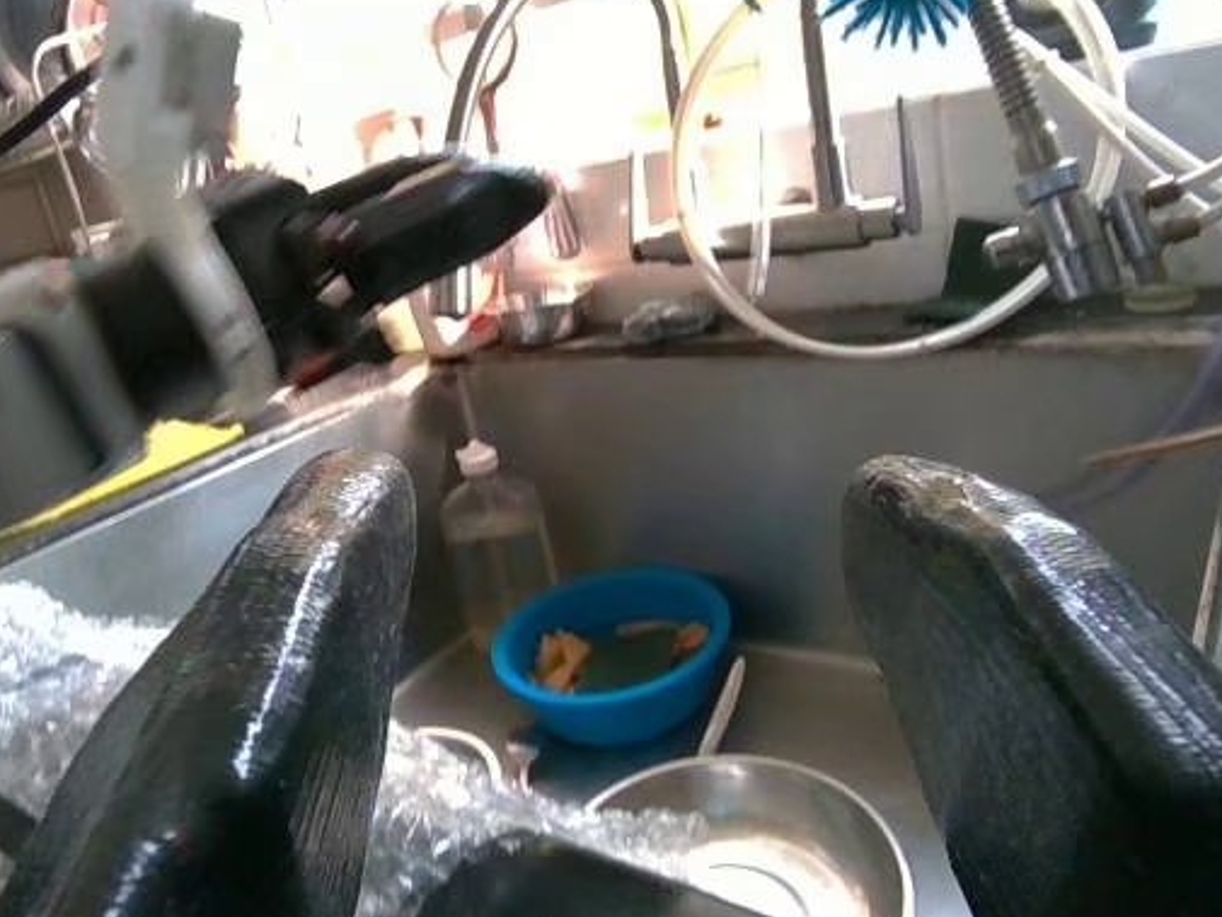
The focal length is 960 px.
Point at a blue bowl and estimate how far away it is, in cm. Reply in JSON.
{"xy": [591, 606], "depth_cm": 72.0}
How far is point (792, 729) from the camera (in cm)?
59.3
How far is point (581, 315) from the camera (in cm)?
74.3
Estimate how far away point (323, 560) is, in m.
0.072
